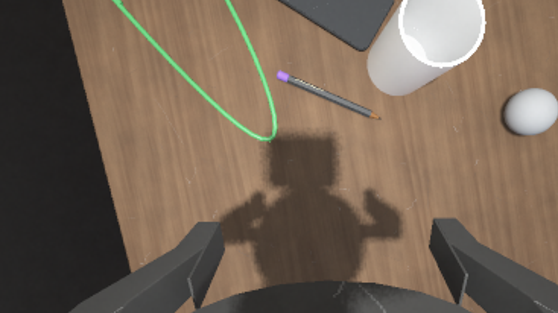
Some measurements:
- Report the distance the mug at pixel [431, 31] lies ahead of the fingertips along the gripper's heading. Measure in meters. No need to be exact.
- 0.27 m.
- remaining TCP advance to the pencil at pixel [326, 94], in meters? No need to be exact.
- 0.26 m.
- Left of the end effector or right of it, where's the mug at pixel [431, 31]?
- Right.
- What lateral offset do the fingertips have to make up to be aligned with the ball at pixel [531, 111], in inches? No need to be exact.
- Right by 9 in.
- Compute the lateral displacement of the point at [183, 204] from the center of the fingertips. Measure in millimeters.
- Left by 157 mm.
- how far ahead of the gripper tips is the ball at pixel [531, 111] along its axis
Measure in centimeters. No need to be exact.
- 24 cm.
